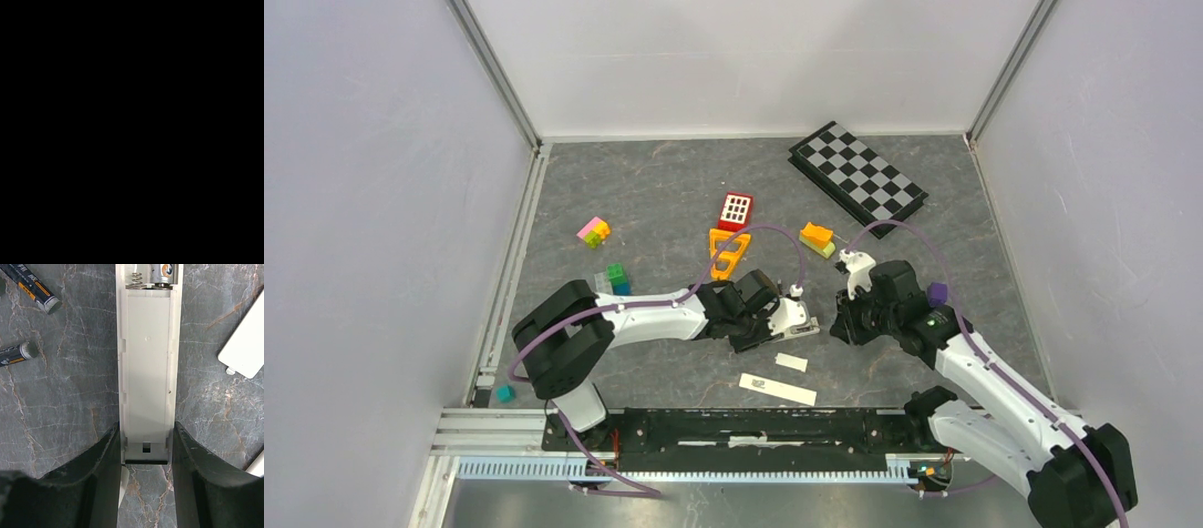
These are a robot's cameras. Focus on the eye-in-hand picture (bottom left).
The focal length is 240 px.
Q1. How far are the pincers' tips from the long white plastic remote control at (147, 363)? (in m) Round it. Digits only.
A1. 0.05

